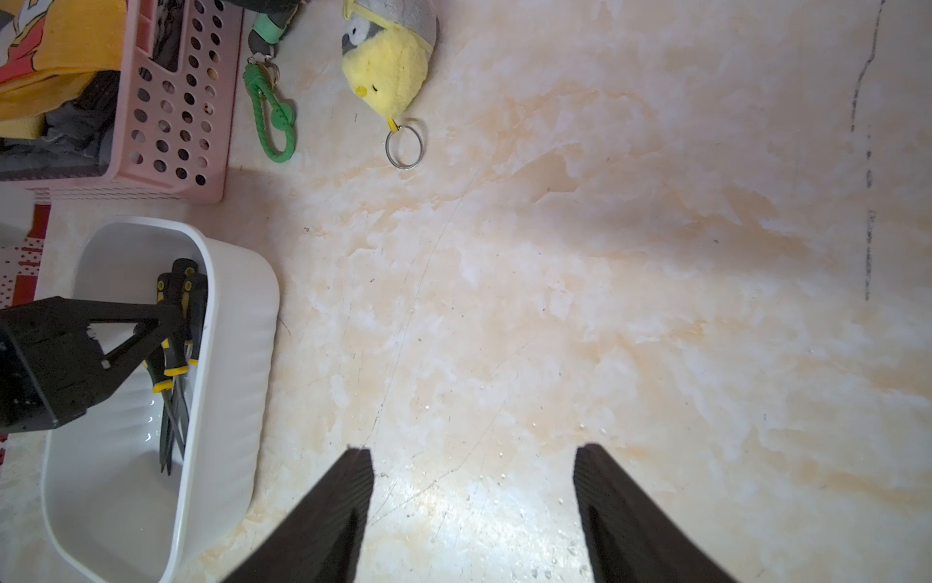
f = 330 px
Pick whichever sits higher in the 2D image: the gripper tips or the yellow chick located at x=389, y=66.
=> The yellow chick located at x=389, y=66
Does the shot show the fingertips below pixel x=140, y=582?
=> No
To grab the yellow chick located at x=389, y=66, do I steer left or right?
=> Left
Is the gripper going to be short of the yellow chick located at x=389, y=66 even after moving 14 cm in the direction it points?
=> Yes
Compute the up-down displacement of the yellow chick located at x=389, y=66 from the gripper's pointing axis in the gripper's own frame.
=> Up: 11.3 cm
